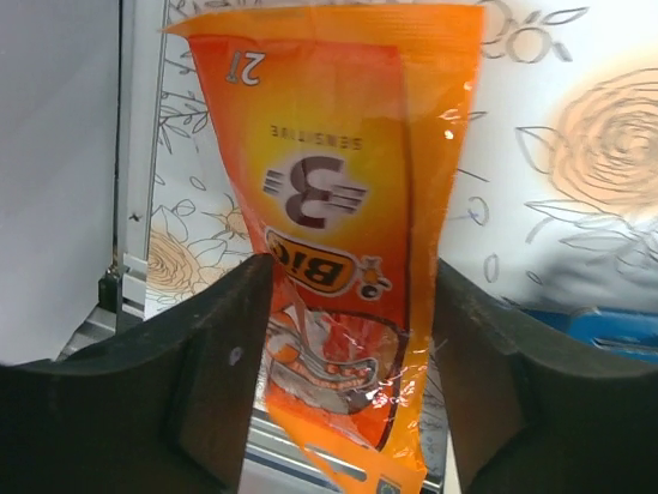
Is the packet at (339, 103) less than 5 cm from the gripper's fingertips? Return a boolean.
false
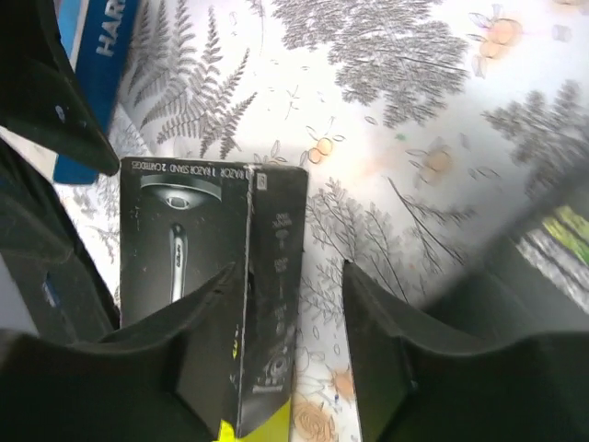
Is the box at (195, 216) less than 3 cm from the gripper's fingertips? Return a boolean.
false
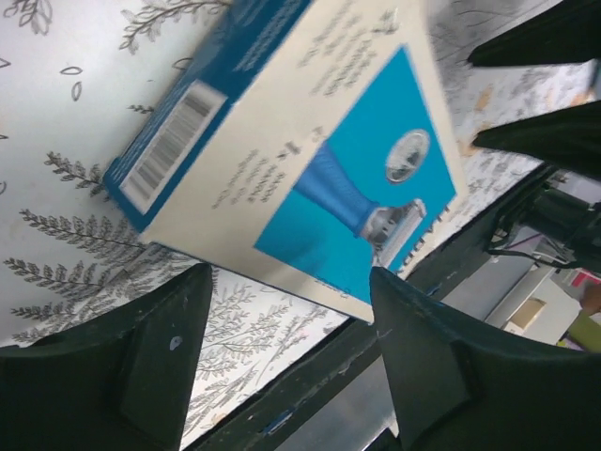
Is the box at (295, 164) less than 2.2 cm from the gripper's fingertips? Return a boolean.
false
